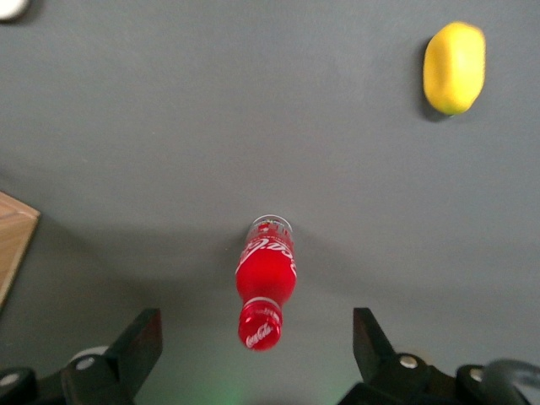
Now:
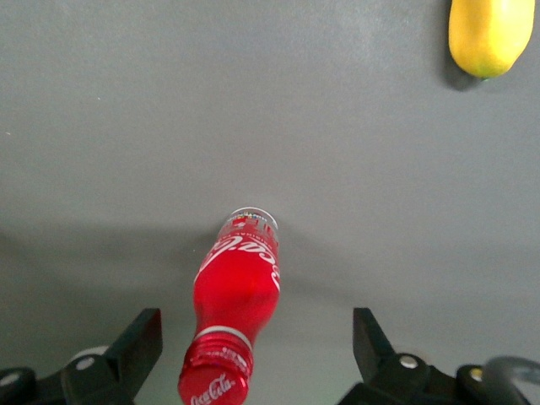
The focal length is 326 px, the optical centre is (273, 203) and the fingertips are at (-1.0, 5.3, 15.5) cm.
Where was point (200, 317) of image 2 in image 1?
[244, 293]
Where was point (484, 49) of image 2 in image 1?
[450, 93]
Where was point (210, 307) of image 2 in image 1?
[251, 286]
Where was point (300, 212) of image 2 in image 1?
[310, 218]
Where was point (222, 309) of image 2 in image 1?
[259, 287]
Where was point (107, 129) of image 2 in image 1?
[159, 155]
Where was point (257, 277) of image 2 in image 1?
[281, 267]
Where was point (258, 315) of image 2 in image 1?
[285, 291]
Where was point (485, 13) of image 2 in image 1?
[448, 69]
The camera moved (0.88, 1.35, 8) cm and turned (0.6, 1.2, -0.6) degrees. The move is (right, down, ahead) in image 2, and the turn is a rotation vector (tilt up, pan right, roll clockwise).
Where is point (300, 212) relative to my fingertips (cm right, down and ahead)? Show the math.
Same point in image 1: (310, 218)
Lens distortion: small
Without the rotation = (310, 218) rotated by (-0.6, -1.2, 0.6) degrees = (303, 222)
Shift in y = 222 - 212 = 10 px
Pixels from centre = 222 - 203 = 19 px
Depth = (focal length * move down - pixels from centre * move ahead) / shift = (326 * 1.35 - 19 * 8) / 10 = (440.1 - 152) / 10 = 288.1 / 10 = 28.8 cm
Right of the camera = (x - centre x) * depth / focal length = (300 - 273) * 28.8 / 326 = 2.4 cm
Down from the camera = (y - centre y) * depth / focal length = (212 - 203) * 28.8 / 326 = 0.8 cm
From the fingertips = (right, down, depth) - fingertips = (2.4, 0.8, 28.8) - (-1.0, 5.3, 15.5) = (3.4, -4.5, 13.3) cm
Between the fingers? no
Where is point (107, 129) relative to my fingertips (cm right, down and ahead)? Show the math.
Same point in image 1: (159, 155)
Lens distortion: small
Without the rotation = (159, 155) rotated by (-0.6, -1.2, 0.6) degrees = (152, 157)
Shift in x = 152 - 107 = 45 px
Pixels from centre = 152 - 273 = -121 px
Depth = (focal length * move right - pixels from centre * move ahead) / shift = (326 * 0.88 - (-121) * 8) / 45 = (286.88 - (-968)) / 45 = 1254.88 / 45 = 27.9 cm
Right of the camera = (x - centre x) * depth / focal length = (107 - 273) * 27.9 / 326 = -14.2 cm
Down from the camera = (y - centre y) * depth / focal length = (129 - 203) * 27.9 / 326 = -6.3 cm
From the fingertips = (right, down, depth) - fingertips = (-14.2, -6.3, 27.9) - (-1.0, 5.3, 15.5) = (-13.2, -11.6, 12.4) cm
Between the fingers? no
